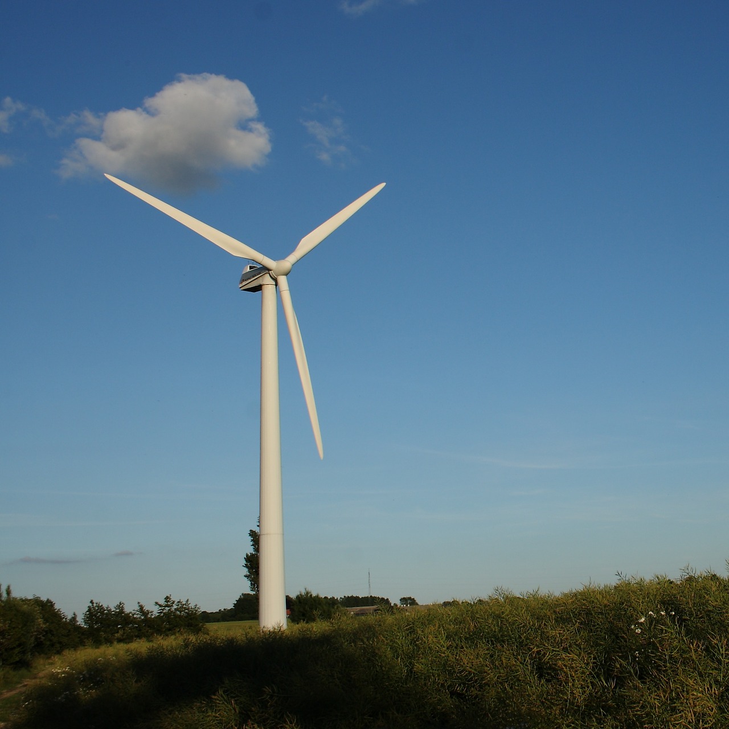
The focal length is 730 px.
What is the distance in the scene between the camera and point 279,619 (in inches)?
1041

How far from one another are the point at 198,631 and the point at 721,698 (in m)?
30.5

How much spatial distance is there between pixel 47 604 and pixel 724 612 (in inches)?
1851

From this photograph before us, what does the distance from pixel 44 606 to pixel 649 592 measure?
44492mm

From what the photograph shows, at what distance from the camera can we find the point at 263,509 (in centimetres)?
2748

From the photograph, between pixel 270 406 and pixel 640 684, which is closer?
pixel 640 684

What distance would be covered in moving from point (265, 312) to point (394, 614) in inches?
545

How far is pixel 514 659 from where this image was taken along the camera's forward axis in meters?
15.7

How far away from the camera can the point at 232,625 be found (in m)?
45.4

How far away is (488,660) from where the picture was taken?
1622 cm

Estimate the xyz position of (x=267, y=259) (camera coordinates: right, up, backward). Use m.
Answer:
(-4.20, 4.55, -31.73)

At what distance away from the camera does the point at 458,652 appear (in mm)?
16953

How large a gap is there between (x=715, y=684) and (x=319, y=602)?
28474 mm

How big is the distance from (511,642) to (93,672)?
47.9 feet

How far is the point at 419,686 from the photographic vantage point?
1648cm

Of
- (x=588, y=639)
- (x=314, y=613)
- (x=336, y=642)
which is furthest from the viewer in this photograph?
(x=314, y=613)

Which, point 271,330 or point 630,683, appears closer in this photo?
point 630,683

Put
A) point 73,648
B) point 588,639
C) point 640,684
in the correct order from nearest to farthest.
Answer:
point 640,684 < point 588,639 < point 73,648

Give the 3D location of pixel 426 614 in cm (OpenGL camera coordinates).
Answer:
(179, -723, -2123)

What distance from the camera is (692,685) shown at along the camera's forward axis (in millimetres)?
12500

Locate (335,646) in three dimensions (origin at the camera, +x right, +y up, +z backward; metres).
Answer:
(-0.75, -7.39, -19.22)

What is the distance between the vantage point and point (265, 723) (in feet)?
54.6

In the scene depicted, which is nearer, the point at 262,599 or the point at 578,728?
the point at 578,728
